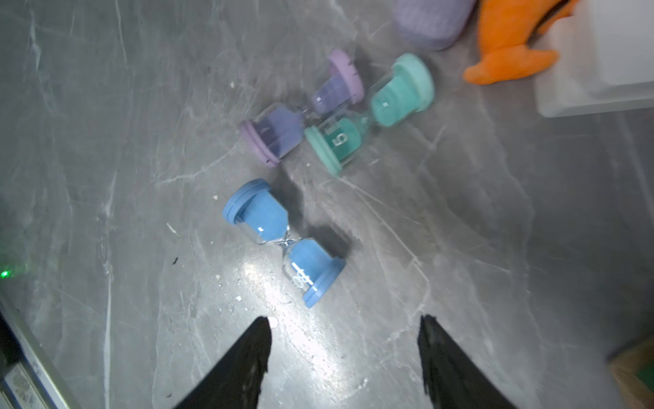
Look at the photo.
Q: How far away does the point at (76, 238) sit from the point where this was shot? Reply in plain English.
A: From the viewpoint of this photo, the point at (76, 238) is 23.4 cm away.
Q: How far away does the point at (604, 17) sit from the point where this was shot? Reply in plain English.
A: From the viewpoint of this photo, the point at (604, 17) is 14.9 cm away.
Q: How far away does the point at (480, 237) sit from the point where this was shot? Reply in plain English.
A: From the viewpoint of this photo, the point at (480, 237) is 19.8 cm away.
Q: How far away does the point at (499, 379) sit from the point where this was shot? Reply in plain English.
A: From the viewpoint of this photo, the point at (499, 379) is 18.9 cm away.
